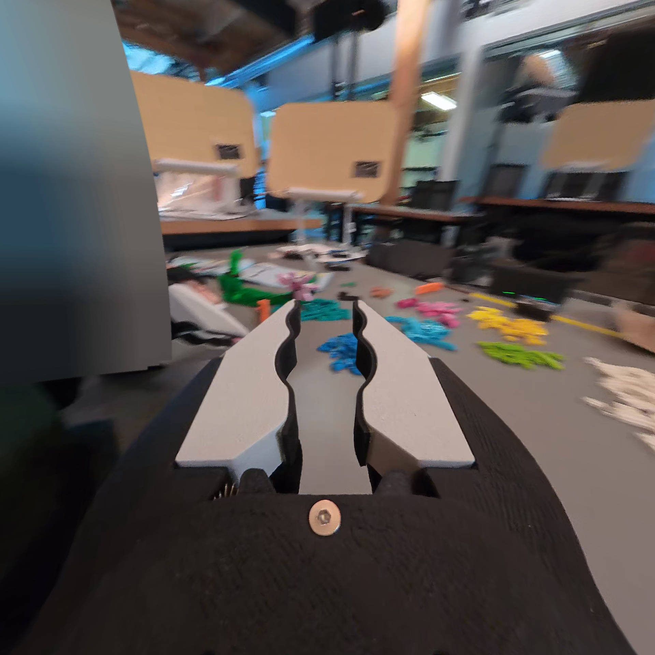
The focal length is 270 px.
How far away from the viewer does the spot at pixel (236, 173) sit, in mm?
Estimated at 775 mm.
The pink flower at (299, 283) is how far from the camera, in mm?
It's 394 mm away.
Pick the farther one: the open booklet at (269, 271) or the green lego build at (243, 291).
It's the open booklet.
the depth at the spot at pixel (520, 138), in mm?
3162 mm from the camera.
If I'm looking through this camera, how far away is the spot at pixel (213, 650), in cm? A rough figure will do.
It's roughly 4 cm from the lens.
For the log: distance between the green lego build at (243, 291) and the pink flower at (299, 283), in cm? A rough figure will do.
Roughly 12 cm.
